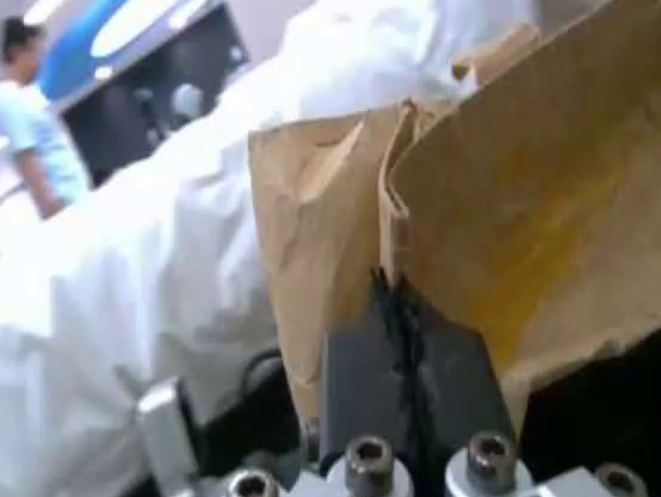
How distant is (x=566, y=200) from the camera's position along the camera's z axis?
170 mm

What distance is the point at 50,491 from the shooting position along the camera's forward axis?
1.957 feet

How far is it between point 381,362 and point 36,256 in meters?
0.587

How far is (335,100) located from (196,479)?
40.8 cm

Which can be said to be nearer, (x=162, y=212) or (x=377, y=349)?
(x=377, y=349)

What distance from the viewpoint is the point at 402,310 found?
13.1cm

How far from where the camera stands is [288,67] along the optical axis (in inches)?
27.70

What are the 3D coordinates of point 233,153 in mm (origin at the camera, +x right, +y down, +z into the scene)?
(-109, -79, 667)

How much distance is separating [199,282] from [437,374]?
1.794 ft

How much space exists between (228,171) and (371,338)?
556 millimetres

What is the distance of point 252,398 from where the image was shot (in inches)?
27.86

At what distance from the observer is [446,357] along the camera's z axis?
0.116 m

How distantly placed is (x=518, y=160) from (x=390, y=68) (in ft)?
1.786

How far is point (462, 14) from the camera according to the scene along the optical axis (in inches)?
25.94

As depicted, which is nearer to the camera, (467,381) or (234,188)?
(467,381)

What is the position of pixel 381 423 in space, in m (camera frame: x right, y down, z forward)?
(0.009, 0.024, 0.103)

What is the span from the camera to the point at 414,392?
4.41 inches

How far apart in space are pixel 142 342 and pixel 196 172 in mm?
153

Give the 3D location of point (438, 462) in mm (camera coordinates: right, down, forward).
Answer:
(19, 28, 97)

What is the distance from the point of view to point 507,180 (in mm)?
168
